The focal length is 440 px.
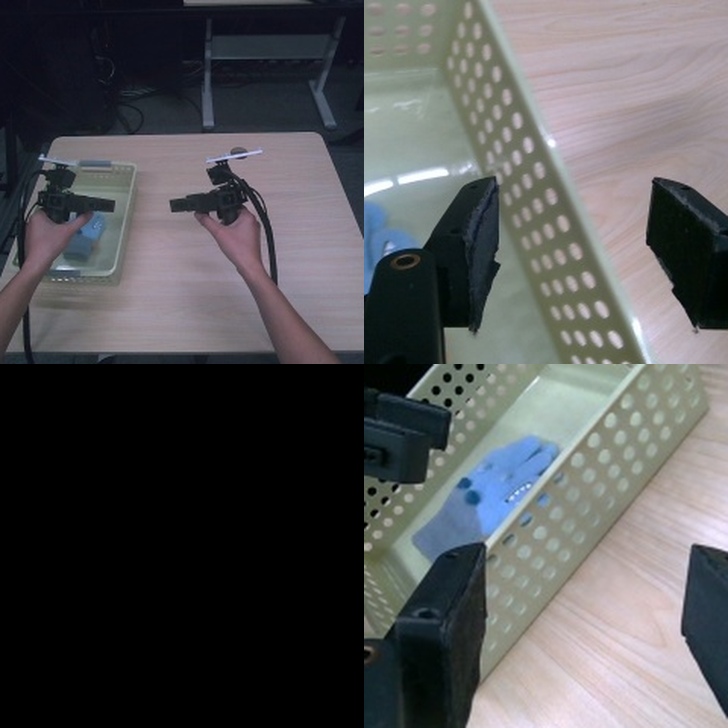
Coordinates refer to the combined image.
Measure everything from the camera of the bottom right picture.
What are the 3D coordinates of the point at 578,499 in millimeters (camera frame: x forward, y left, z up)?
(268, -20, 28)

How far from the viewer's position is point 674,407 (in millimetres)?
283

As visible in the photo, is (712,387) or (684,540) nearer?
(684,540)

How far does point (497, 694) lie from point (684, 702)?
12.2 cm

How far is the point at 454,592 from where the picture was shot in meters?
0.079

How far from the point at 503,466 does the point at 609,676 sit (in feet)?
0.618

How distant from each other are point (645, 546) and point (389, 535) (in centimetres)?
25.3

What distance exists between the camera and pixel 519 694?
28.1 cm

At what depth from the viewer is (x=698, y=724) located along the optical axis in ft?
0.726

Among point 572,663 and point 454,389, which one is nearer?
point 572,663

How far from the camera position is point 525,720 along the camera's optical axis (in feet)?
0.886

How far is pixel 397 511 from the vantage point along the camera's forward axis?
0.417 meters

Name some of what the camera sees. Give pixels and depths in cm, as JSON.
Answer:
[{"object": "basket", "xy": [600, 471], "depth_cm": 26.8}]

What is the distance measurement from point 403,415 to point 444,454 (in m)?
0.176

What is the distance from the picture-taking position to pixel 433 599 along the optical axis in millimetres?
76

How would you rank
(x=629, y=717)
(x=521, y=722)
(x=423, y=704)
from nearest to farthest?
(x=423, y=704) < (x=629, y=717) < (x=521, y=722)

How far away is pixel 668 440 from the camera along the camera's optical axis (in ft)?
0.970

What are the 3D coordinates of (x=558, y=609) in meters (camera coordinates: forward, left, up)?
(0.297, -0.008, -0.042)
